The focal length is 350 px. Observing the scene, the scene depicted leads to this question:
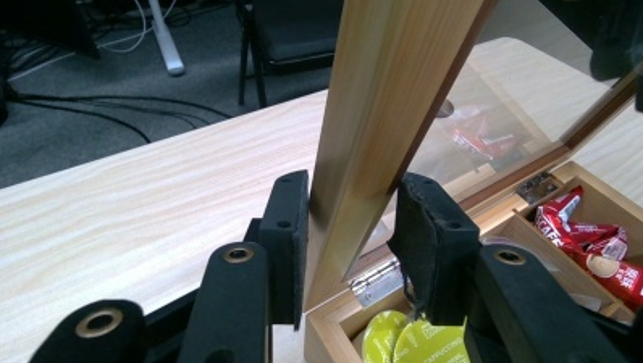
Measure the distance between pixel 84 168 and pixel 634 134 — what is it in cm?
58.7

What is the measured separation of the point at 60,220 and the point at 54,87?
148.6 centimetres

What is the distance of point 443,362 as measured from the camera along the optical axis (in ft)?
0.556

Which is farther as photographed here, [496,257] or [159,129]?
[159,129]

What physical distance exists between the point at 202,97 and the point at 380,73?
148.8 cm

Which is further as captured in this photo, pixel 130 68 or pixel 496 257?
pixel 130 68

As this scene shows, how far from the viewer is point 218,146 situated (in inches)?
14.10

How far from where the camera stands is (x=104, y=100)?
1.385m

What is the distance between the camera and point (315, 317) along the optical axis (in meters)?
0.173

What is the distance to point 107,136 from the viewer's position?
125.6 cm

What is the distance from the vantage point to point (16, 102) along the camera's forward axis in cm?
134.9

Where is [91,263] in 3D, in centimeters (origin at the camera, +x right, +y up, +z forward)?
(-17.5, -6.3, 26.6)

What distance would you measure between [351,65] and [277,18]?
104.8 centimetres

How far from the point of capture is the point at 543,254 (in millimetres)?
209

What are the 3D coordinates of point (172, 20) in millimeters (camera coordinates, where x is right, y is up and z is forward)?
(-789, 855, 1858)

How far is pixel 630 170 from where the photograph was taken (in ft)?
1.184

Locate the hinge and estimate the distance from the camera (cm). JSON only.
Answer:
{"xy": [375, 281], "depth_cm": 18.8}

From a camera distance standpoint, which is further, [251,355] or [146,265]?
[146,265]
